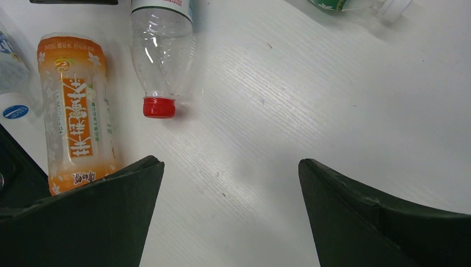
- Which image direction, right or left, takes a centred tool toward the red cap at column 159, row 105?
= left
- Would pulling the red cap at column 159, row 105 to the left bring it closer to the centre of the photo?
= no
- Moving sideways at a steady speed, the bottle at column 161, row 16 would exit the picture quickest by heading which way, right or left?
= left
